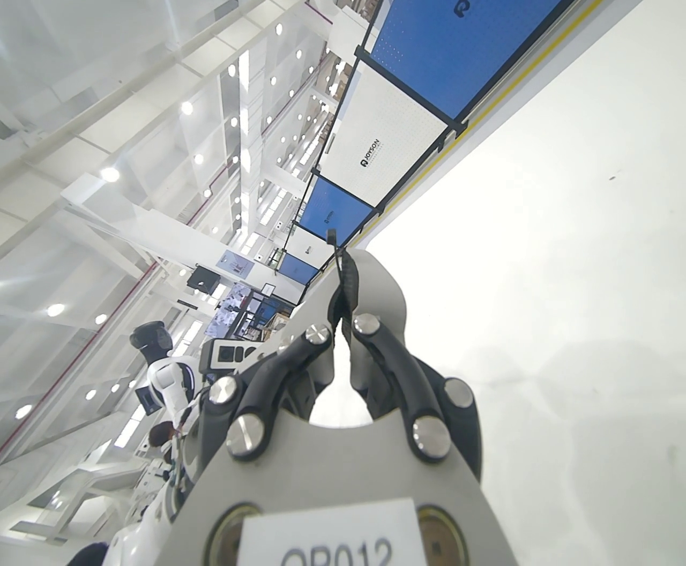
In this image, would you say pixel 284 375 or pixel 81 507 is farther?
pixel 81 507

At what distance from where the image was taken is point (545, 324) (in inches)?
7.02

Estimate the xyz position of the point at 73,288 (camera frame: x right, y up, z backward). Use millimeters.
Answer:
(-5331, -340, -4635)

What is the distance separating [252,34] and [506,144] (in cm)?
747.0

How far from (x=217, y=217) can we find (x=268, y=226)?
4.548 ft

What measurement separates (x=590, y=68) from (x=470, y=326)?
0.293 m

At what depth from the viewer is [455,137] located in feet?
6.946

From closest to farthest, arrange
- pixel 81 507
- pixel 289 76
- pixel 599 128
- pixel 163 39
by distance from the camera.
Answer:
pixel 599 128 → pixel 81 507 → pixel 163 39 → pixel 289 76

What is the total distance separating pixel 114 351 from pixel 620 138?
329.60 inches

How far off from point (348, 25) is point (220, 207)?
18.385 ft

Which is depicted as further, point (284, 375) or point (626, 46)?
point (626, 46)

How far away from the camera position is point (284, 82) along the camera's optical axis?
259.18 inches

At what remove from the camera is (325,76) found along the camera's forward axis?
686.0 cm

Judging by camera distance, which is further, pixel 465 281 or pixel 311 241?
pixel 311 241

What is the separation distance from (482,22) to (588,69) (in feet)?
6.665

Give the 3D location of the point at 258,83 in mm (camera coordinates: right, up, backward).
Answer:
(-2144, 4620, -5920)

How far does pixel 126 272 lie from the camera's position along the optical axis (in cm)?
550.0

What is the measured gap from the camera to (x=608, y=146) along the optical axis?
196 mm

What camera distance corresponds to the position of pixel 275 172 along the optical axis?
6654 mm

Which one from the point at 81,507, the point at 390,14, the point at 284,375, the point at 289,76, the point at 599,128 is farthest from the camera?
the point at 289,76

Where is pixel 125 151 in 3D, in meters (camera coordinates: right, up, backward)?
(-4.061, 2.185, -4.385)

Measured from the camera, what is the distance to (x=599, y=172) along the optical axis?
0.194m

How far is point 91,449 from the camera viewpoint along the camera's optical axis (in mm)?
5004
